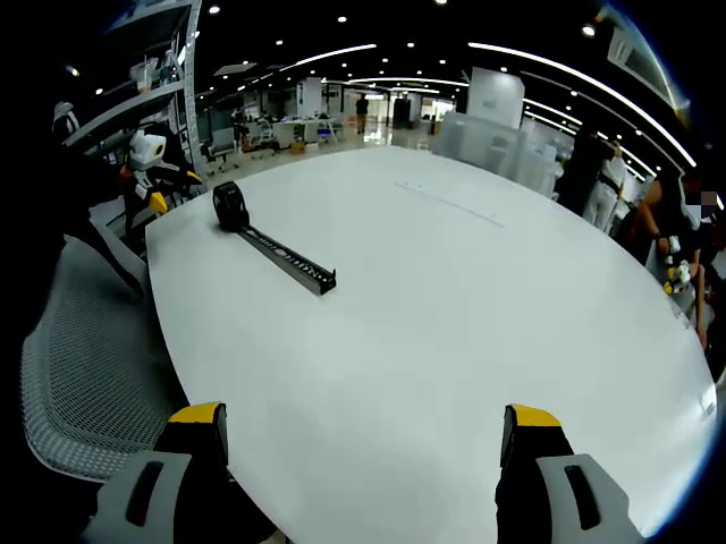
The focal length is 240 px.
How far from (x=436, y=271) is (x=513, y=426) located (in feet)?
0.80

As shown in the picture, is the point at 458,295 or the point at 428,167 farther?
the point at 428,167

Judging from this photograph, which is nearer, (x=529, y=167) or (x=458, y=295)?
(x=458, y=295)

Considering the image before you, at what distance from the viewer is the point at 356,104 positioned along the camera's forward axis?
4.21 meters

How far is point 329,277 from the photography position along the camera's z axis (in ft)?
0.90

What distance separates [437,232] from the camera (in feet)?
1.20

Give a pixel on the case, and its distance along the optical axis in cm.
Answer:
[229, 205], 35.8 cm

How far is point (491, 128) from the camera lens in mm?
828

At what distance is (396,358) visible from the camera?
211mm

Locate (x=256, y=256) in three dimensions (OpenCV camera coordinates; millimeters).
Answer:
(-155, -43, 310)

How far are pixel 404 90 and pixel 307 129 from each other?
240.8 cm

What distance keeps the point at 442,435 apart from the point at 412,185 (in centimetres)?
49.8

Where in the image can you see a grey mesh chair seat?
(81, 384)

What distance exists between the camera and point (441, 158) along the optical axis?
2.449 ft

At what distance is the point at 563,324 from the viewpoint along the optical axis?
237 millimetres

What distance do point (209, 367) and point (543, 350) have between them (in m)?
0.36

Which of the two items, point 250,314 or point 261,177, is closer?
point 250,314

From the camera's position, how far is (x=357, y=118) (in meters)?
4.33

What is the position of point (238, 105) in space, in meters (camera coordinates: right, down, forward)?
(-2.706, -3.822, 3.419)
